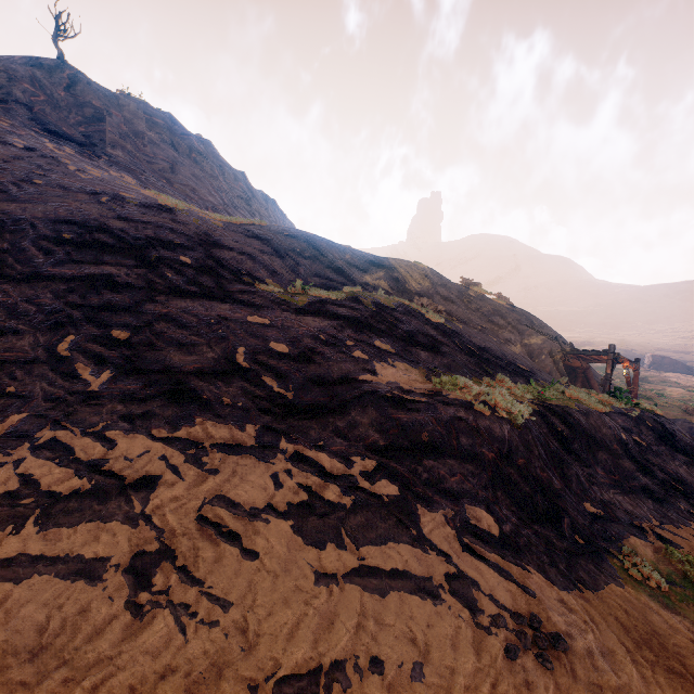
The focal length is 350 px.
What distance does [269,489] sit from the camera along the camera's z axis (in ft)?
13.4

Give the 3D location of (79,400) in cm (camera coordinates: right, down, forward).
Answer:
(-389, 78, 505)

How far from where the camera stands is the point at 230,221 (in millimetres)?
14375

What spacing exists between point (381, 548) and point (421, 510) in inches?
36.9

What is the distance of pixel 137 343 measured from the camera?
6531 millimetres

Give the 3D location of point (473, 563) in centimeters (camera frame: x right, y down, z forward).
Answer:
(142, 244, 391)

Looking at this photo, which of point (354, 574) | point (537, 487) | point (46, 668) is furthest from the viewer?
point (537, 487)

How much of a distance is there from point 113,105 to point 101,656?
34120mm

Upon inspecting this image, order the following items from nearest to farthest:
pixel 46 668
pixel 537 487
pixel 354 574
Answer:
pixel 46 668
pixel 354 574
pixel 537 487

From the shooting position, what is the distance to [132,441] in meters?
4.49

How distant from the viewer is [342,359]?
728 cm

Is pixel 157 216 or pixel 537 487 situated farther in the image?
pixel 157 216

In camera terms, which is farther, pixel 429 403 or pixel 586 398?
pixel 586 398

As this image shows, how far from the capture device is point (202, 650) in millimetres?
2520

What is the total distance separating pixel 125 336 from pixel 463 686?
7083mm

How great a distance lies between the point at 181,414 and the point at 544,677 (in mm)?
4972

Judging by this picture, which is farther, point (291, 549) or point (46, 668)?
point (291, 549)

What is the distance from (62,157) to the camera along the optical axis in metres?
15.5

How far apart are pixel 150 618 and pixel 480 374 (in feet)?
28.3

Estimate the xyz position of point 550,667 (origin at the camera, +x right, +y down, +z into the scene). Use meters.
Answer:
(1.75, 2.75, 2.98)

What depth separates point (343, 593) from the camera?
3168 mm

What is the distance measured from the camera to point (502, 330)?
52.6 ft

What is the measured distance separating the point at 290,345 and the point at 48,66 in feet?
103
